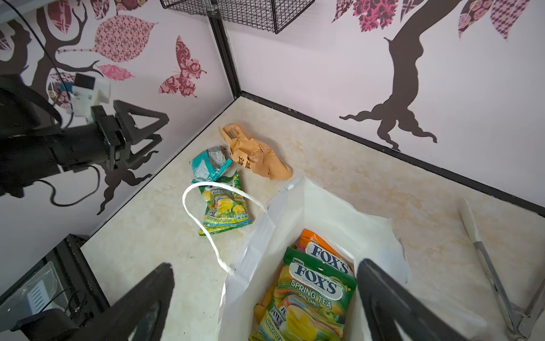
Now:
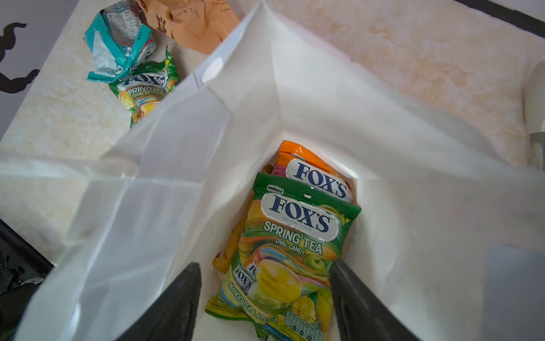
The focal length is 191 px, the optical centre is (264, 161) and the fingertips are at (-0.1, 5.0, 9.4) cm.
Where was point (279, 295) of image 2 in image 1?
[301, 333]
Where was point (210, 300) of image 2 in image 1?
[251, 335]
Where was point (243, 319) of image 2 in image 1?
out of view
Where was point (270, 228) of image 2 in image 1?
[295, 285]
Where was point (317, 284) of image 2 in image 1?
[328, 329]
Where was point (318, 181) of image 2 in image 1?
[328, 259]
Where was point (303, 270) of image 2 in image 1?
[318, 317]
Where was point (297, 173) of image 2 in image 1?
[313, 251]
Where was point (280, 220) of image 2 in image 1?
[302, 280]
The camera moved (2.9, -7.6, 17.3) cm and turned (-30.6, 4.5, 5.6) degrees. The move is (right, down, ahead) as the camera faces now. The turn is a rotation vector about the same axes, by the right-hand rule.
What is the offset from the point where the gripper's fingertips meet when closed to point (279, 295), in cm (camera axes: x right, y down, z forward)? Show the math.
Same point in image 1: (301, 333)
Lens distortion: small
Without the rotation = (301, 333) rotated by (30.6, -4.5, -5.6) degrees = (287, 196)
Disparity in y = 196 − 295 = -99 px
Pixels from centre = 196 − 161 = 35 px
Depth = (focal length × move down − pixels from centre × move ahead) ÷ disparity = (191 × (-7.6) − 35 × 17.3) ÷ (-99) = (-1451.6 − 605.5) ÷ (-99) = -2057.1 ÷ (-99) = 20.8 cm
Right of the camera ≈ 1.6 cm
Down from the camera ≈ 13.6 cm
From the fingertips = (right, down, depth) − fingertips = (1.6, 13.6, 20.8) − (-0.1, 5.0, 9.4) = (1.7, 8.6, 11.4) cm
Would the fingertips close on that exact spot? no
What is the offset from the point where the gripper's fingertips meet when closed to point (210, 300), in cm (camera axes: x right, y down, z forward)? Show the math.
Same point in image 1: (251, 335)
Lens distortion: small
Without the rotation = (251, 335) rotated by (30.6, -4.5, -5.6) degrees = (249, 202)
Disparity in y = 202 − 300 = -98 px
Pixels from centre = 202 − 161 = 41 px
Depth = (focal length × move down − pixels from centre × move ahead) ÷ disparity = (191 × (-7.6) − 41 × 17.3) ÷ (-98) = (-1451.6 − 709.3) ÷ (-98) = -2160.9 ÷ (-98) = 22.1 cm
Right of the camera ≈ -6.2 cm
Down from the camera ≈ 15.1 cm
From the fingertips = (right, down, depth) − fingertips = (-6.2, 15.1, 22.1) − (-0.1, 5.0, 9.4) = (-6.1, 10.1, 12.7) cm
Would the fingertips close on that exact spot? no
